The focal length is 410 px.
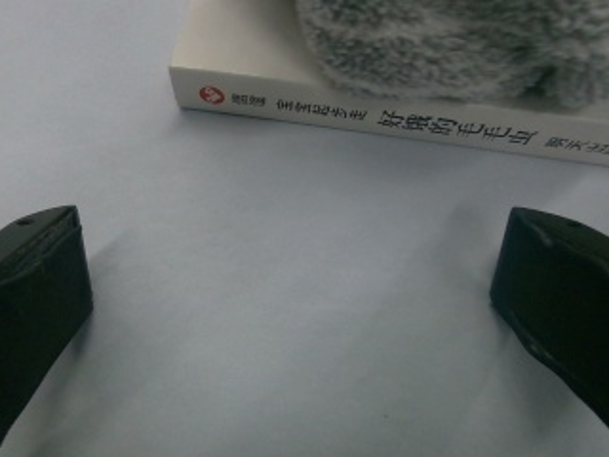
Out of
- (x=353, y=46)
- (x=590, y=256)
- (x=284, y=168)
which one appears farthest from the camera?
(x=284, y=168)

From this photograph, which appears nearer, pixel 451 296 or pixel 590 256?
pixel 590 256

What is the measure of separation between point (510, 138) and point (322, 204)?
0.168ft

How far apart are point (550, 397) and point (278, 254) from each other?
64mm

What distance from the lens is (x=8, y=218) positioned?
0.092 m

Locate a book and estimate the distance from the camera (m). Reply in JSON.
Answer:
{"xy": [421, 119], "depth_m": 0.106}

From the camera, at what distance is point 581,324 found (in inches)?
2.71

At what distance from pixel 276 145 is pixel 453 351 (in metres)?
0.065

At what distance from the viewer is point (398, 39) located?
0.272 ft

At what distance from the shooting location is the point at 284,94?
0.103m

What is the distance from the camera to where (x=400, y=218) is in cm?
10.4

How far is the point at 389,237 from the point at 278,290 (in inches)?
1.18

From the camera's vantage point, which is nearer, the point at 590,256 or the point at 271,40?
the point at 590,256

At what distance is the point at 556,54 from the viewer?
84 mm

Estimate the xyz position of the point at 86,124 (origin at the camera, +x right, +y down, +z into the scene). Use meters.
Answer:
(-0.059, -0.028, 0.106)

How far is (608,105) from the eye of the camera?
10.3cm

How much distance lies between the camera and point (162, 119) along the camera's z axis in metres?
0.109

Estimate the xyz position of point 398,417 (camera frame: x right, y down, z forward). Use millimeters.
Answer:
(19, 38, 85)
